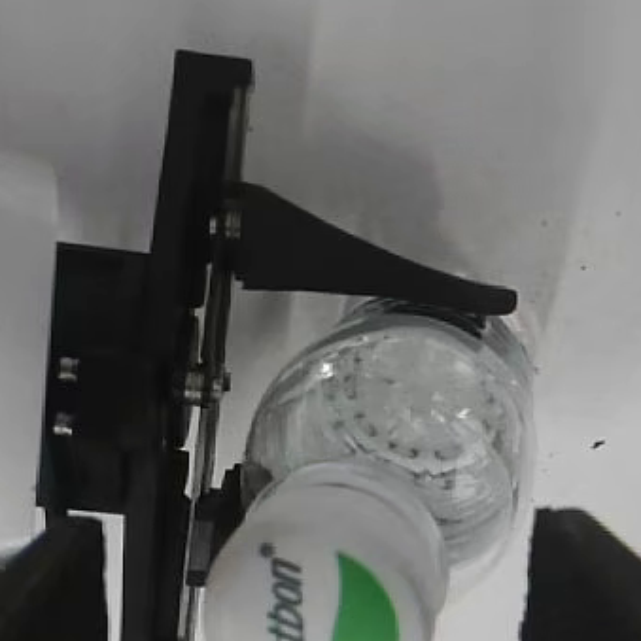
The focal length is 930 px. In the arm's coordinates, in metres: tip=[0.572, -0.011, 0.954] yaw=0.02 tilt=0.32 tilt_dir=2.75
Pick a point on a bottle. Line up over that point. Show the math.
Bottle: at (409, 432)
Where the gripper would land: (319, 581)
Gap right in the picture ≈ 0.002 m
Gap up in the picture ≈ 0.001 m
Picture right, in the arm's axes = (cos(yaw), sin(yaw)) = (cos(0.02), sin(0.02)) = (1.000, 0.020)
Picture up, in the arm's axes = (-sin(yaw), cos(yaw)) = (-0.020, 1.000)
Move = gap right × picture right + gap up × picture up = 0.002 × (1.000, 0.020) + 0.001 × (-0.020, 1.000) = (0.002, 0.001) m
Goal = tip + move = (0.572, -0.011) + (0.002, 0.001) = (0.574, -0.010) m
Length of the move = √(0.002² + 0.001²) = 0.002 m
Lined up before the move (within 0.02 m)? 0.002 < 0.02, so yes
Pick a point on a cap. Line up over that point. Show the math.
Cap: at (326, 615)
Where the gripper would land: (319, 581)
Gap right in the picture ≈ 0.003 m
Gap up in the picture ≈ -0.001 m
Picture right, in the arm's axes = (cos(yaw), sin(yaw)) = (cos(0.02), sin(0.02)) = (1.000, 0.020)
Picture up, in the arm's axes = (-sin(yaw), cos(yaw)) = (-0.020, 1.000)
Move = gap right × picture right + gap up × picture up = 0.003 × (1.000, 0.020) + (-0.001) × (-0.020, 1.000) = (0.003, -0.001) m
Goal = tip + move = (0.572, -0.011) + (0.003, -0.001) = (0.575, -0.012) m
Length of the move = √(0.003² + (-0.001)²) = 0.003 m
Lined up before the move (within 0.02 m)? 0.003 < 0.02, so yes
